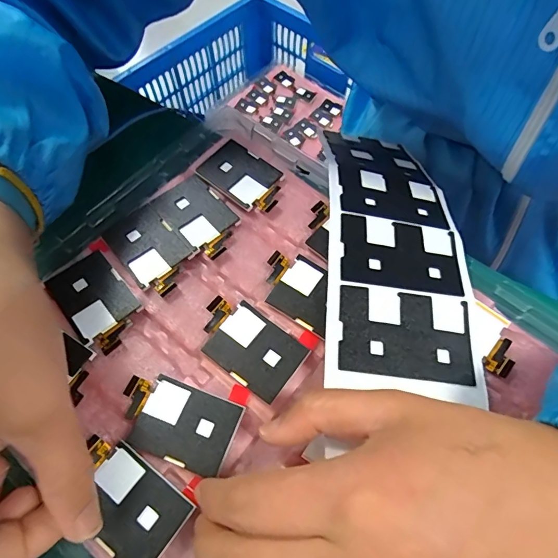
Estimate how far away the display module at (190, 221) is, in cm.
25.6
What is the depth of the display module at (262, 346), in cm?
22.1
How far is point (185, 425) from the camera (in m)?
0.201
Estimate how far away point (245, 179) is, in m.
0.266
